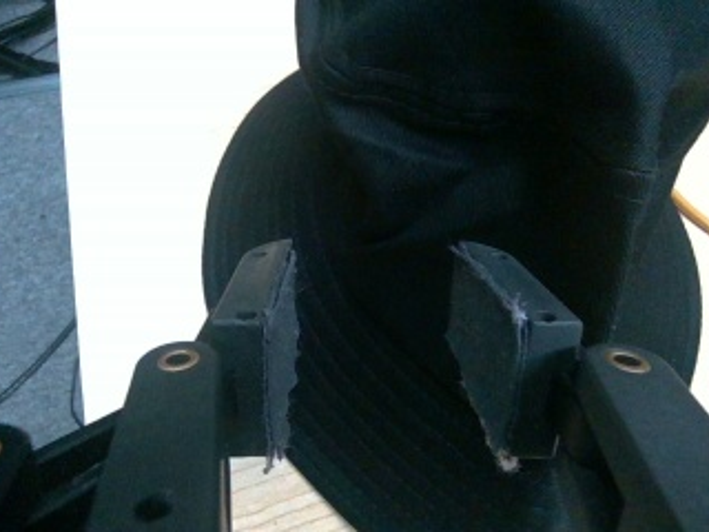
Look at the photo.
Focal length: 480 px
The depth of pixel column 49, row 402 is 790 millimetres.
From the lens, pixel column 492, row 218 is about 138 millimetres away.
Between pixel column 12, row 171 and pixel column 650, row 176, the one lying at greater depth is pixel column 12, row 171.
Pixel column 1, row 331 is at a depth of 841 millimetres.
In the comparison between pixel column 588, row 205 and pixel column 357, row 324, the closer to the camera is pixel column 588, row 205.
